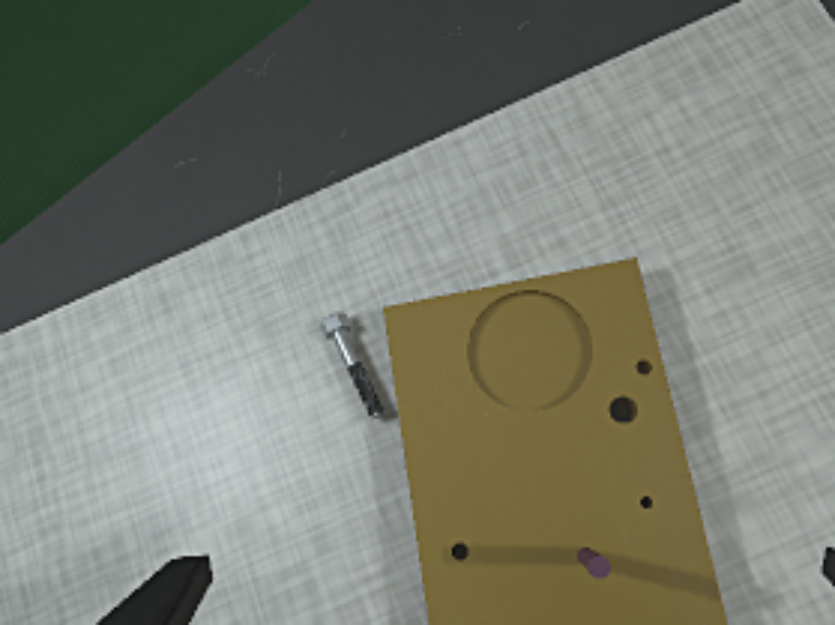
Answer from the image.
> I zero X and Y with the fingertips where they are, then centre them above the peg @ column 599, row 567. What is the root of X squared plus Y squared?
About 26 millimeters.
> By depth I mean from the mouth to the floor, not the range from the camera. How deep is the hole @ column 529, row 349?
About 5 millimeters.
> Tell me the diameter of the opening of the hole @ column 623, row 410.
About 12 millimeters.
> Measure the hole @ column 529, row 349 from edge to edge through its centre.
About 55 millimeters.
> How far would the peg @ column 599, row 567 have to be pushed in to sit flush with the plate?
About 55 millimeters.
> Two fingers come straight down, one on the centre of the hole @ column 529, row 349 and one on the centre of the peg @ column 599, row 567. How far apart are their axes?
About 90 millimeters.
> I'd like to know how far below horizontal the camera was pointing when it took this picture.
About 70 degrees.
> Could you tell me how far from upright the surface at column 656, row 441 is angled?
About 90 degrees.
